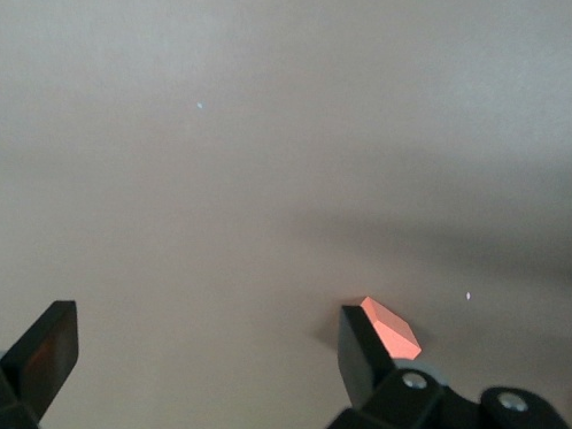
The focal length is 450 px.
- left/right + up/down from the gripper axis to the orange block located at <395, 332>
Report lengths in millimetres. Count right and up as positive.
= +187, -160
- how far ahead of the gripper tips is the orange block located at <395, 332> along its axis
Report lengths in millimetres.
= 317
